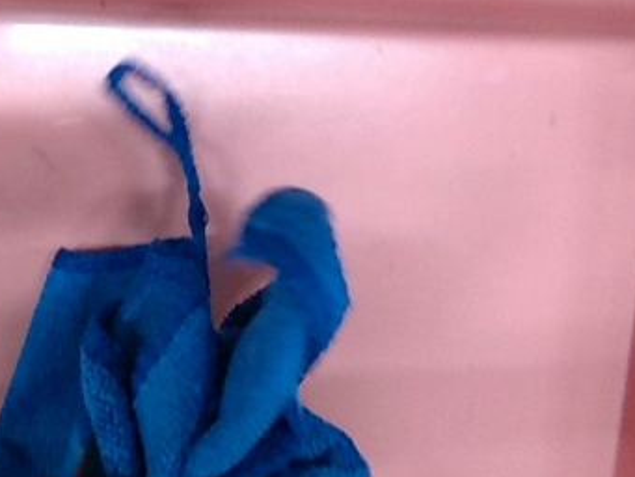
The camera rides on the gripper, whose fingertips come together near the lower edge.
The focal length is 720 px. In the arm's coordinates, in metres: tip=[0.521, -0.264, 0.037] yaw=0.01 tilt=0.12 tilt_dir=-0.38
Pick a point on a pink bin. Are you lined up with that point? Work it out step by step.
Pink bin: pixel (535, 79)
Going straight down, the gripper lands at: (167, 464)
Gap right in the picture: about 0.100 m
Gap up in the picture: about 0.086 m
Picture right, in the arm's axes = (cos(yaw), sin(yaw)) = (cos(0.01), sin(0.01)) = (1.000, 0.010)
Picture up, in the arm's axes = (-sin(yaw), cos(yaw)) = (-0.010, 1.000)
Move = gap right * picture right + gap up * picture up = 0.100 * (1.000, 0.010) + 0.086 * (-0.010, 1.000) = (0.099, 0.087) m
Target = tip + move = (0.521, -0.264) + (0.099, 0.087) = (0.620, -0.177) m
Distance to move = sqrt(0.099^2 + 0.087^2) = 0.132 m
Lined up (within 0.02 m)? 0.132 >= 0.02, so no
